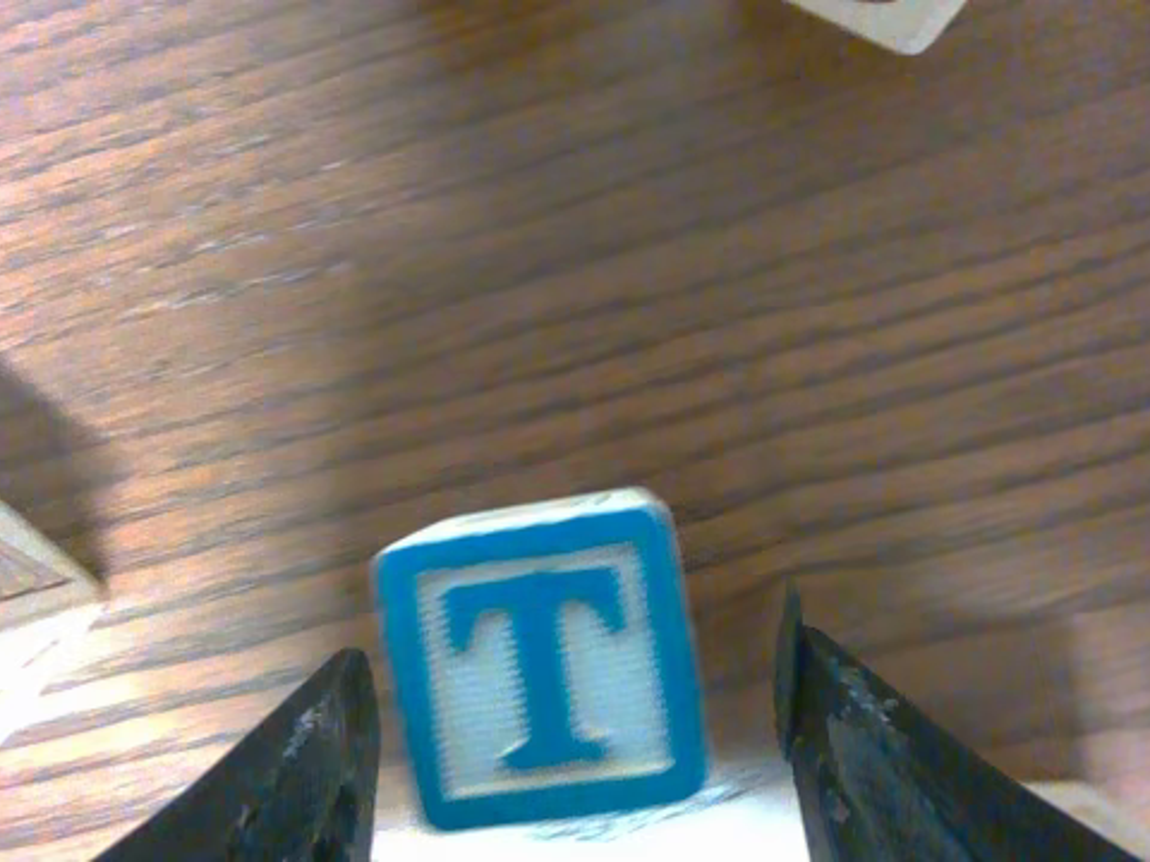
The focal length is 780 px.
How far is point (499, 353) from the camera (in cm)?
10.9
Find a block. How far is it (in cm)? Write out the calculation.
Pixel: (530, 590)
Opposite edges: (398, 687), (691, 638)
Span in the image = sqrt((691 - 398)^2 + (687 - 638)^2) = 297 px
True span: about 3.0 cm
Distance = focal length * true span / span in the image = 780 * 3.0 / 297 = 7.9 cm
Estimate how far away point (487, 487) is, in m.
0.109
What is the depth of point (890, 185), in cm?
10.7
